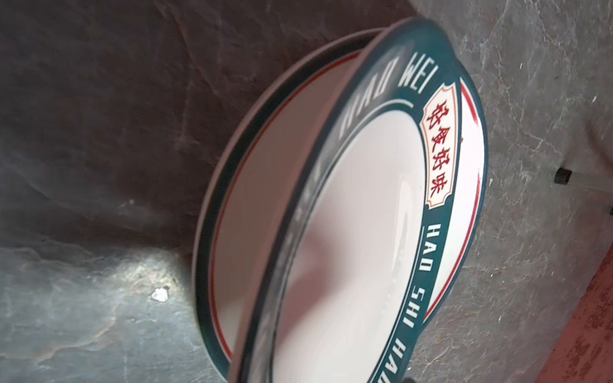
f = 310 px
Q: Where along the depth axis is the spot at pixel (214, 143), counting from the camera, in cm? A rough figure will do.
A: 12 cm
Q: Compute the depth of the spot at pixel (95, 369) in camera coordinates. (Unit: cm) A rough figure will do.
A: 12 cm
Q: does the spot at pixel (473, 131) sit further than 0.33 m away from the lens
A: No
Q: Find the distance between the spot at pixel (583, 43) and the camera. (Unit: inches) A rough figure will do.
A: 10 in
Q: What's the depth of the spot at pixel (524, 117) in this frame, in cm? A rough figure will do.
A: 24 cm
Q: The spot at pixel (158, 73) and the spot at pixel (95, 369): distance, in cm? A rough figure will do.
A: 11 cm
